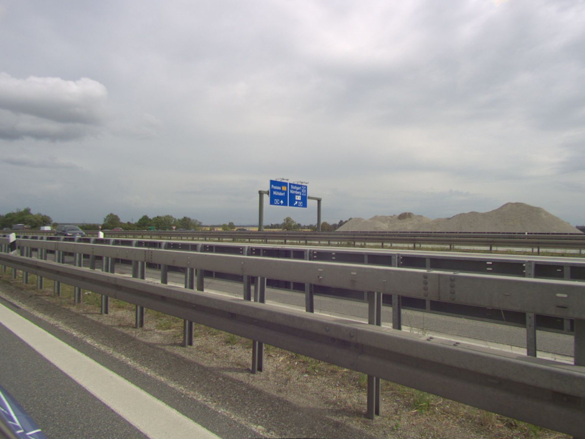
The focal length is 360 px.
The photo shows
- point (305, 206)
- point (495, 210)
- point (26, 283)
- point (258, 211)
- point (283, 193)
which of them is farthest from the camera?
point (495, 210)

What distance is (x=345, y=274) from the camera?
10.8 m

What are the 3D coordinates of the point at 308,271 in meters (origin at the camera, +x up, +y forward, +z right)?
(-1.59, 11.44, 0.49)

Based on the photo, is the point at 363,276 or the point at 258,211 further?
the point at 258,211

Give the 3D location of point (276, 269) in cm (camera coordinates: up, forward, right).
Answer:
(-165, 1235, -54)

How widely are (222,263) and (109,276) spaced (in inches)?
176

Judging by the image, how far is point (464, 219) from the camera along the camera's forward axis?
7821 centimetres

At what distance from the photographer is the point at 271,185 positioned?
190ft

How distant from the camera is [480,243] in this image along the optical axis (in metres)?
18.4

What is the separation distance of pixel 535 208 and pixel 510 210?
426 centimetres

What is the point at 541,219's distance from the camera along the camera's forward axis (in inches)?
2720

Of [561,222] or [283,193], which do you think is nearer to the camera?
[283,193]

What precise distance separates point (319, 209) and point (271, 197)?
1354 centimetres

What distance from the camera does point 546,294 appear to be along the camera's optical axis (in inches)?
295

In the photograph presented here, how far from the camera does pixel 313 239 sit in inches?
998

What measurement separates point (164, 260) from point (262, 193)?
135 ft

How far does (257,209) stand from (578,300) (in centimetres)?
5048

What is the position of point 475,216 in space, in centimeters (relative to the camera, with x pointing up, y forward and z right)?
(56, 7738, 3884)

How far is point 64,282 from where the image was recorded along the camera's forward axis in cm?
1031

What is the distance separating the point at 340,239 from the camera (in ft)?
78.3

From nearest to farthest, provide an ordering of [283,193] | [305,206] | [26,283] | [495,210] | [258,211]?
[26,283]
[258,211]
[283,193]
[305,206]
[495,210]

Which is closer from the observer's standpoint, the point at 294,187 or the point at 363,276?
the point at 363,276

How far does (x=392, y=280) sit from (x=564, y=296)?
3.66m
